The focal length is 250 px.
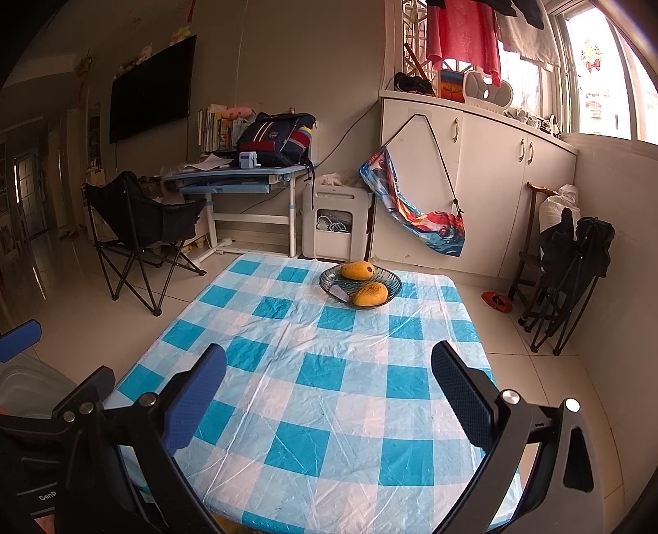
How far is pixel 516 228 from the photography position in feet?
3.596

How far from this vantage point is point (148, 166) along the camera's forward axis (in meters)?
1.625

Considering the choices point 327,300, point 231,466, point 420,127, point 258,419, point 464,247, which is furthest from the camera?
point 464,247

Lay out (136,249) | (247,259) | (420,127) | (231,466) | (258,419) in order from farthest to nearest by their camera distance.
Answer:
(420,127)
(136,249)
(247,259)
(258,419)
(231,466)

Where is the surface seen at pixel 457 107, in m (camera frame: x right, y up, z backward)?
(0.614, 0.805, -0.899)

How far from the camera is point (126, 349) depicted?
77.3 cm

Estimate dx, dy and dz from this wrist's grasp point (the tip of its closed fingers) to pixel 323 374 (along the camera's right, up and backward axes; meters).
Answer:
(-0.009, -0.087, -0.170)

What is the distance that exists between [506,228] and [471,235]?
226mm

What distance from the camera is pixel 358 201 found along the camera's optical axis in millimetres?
1243

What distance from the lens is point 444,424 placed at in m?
0.226

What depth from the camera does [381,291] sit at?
16.40 inches

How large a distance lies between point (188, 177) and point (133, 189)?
37.0 cm

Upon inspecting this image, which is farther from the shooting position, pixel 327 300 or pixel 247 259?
pixel 247 259

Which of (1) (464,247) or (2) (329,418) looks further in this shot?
(1) (464,247)

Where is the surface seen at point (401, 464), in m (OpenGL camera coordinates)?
(0.070, -0.184, -0.189)

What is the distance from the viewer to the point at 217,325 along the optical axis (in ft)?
1.189

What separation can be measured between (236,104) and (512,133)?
163.8 cm

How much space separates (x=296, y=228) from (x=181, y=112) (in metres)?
1.273

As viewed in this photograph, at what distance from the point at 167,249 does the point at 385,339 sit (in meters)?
1.640

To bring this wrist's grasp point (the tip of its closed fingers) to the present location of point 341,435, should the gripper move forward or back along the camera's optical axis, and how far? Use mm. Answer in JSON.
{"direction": "forward", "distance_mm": 94}

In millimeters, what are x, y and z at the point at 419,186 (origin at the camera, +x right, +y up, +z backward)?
(440, 437, -1133)

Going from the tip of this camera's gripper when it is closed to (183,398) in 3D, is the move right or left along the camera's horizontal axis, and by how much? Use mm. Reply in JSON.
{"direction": "left", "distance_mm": 51}

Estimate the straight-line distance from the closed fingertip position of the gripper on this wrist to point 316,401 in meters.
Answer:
0.171

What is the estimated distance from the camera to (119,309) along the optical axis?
0.976 meters

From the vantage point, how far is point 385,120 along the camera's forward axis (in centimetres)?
102.4

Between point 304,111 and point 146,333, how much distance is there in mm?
1442

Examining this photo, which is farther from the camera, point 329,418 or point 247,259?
point 247,259
